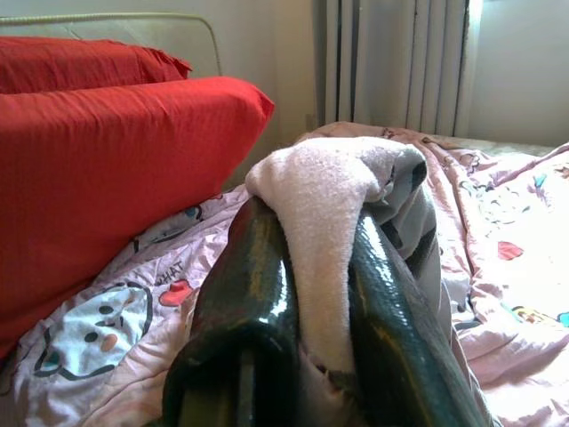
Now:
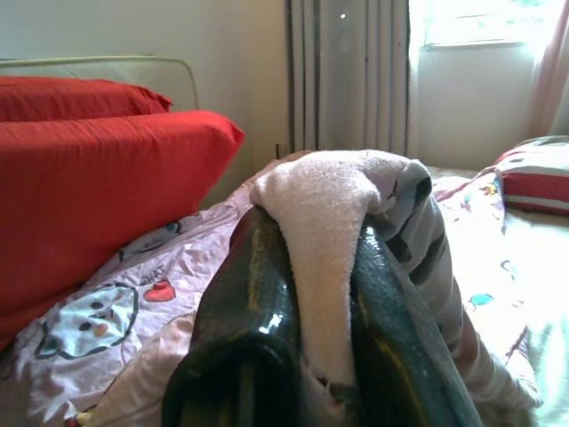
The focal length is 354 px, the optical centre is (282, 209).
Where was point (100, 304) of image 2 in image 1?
[110, 308]
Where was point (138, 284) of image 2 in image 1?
[153, 284]
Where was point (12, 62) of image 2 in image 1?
[1, 20]
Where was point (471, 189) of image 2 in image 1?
[543, 170]
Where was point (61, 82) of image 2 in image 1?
[58, 43]
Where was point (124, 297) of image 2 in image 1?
[136, 300]
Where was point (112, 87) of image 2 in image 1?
[119, 49]
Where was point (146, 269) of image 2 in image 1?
[161, 266]
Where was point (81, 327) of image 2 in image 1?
[87, 338]
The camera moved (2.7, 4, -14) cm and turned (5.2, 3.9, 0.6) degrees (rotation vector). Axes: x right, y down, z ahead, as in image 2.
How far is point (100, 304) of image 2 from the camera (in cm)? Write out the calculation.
Same point in image 1: (110, 308)
Lens distortion: small
With the camera's turn undone = (110, 308) rotated by (-5.2, -3.9, -0.6) degrees = (74, 350)
Parallax in y = 350 - 304 = 46 px
Pixels from centre = 350 - 209 = 141 px
Depth = (focal length · move down - pixels from centre · move ahead) / parallax = (354 · 4 - 141 · (-14)) / 46 = (1416 - (-1974)) / 46 = 3390 / 46 = 73.7 cm
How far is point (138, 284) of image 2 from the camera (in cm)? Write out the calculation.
Same point in image 1: (153, 284)
Lens distortion: small
With the camera's turn undone = (153, 284) rotated by (-5.2, -3.9, -0.6) degrees = (122, 323)
Parallax in y = 323 - 284 = 39 px
Pixels from centre = 323 - 209 = 114 px
Depth = (focal length · move down - pixels from centre · move ahead) / parallax = (354 · 4 - 114 · (-14)) / 39 = (1416 - (-1596)) / 39 = 3012 / 39 = 77.2 cm
